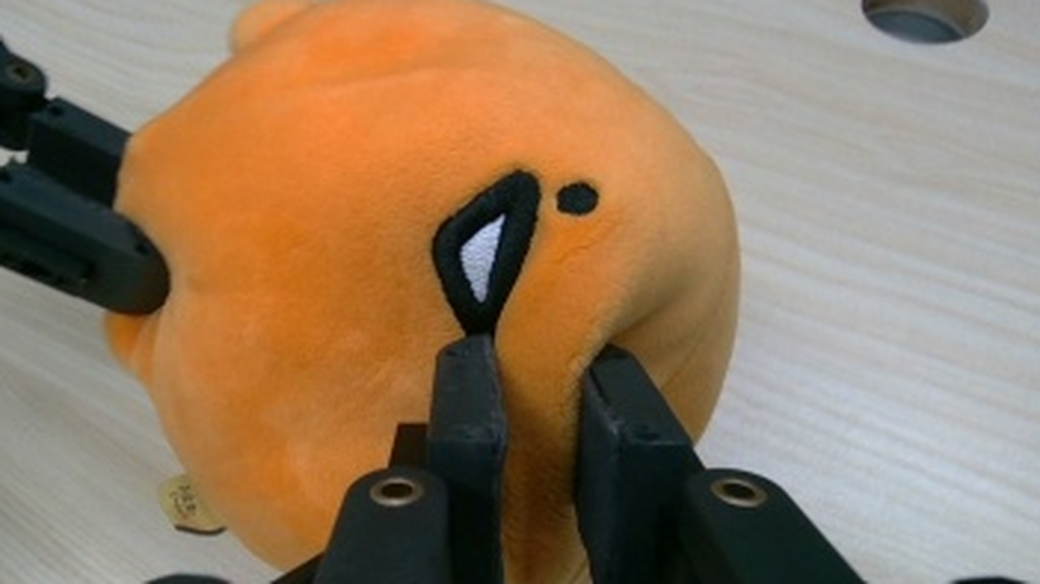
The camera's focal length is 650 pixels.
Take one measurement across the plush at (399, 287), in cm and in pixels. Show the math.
Physical size ≈ 11.8 cm
Endpoints: (159, 245), (731, 345)
Size in the image = sqrt((731 - 159)^2 + (345 - 245)^2) = 581 px
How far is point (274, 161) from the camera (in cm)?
9.9
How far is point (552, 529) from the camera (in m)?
0.10
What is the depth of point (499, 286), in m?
0.10
